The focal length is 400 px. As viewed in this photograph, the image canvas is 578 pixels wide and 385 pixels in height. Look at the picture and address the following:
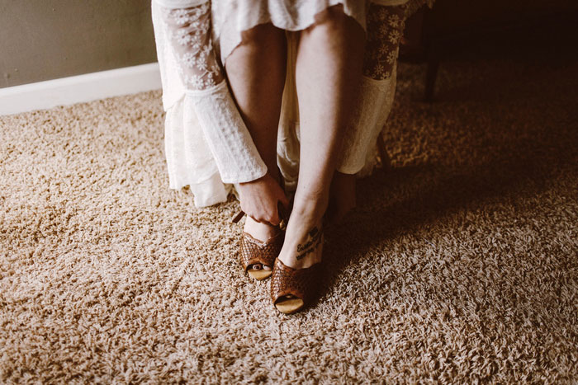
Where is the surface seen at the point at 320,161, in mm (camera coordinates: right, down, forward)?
(56, -55, 709)

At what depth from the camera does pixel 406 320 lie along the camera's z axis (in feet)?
2.45

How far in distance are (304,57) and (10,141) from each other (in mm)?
979

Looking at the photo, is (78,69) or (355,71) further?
(78,69)

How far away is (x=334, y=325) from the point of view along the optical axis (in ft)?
2.44

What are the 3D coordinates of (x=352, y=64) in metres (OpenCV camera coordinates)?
(0.10, -0.21, 0.65)

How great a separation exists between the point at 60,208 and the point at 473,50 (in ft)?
5.10

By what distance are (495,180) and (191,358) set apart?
2.80 feet

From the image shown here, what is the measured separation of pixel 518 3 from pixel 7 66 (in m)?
1.59

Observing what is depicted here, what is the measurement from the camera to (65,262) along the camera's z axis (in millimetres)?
844

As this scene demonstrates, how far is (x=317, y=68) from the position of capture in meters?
0.64

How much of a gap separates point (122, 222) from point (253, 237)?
0.33 m

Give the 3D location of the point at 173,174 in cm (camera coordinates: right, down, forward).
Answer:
(-27, -4, 95)

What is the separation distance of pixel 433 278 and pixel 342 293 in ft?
0.64

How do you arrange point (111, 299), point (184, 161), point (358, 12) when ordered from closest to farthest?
point (358, 12)
point (111, 299)
point (184, 161)

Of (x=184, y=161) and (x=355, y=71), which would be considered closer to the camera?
(x=355, y=71)

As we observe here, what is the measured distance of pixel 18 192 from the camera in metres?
1.01

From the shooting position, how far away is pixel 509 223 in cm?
94

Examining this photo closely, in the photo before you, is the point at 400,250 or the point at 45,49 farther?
the point at 45,49

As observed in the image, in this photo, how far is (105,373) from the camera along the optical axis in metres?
0.67

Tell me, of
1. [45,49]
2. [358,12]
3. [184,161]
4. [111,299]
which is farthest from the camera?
[45,49]

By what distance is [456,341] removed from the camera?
2.33 ft

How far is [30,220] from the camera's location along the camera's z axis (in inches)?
36.7
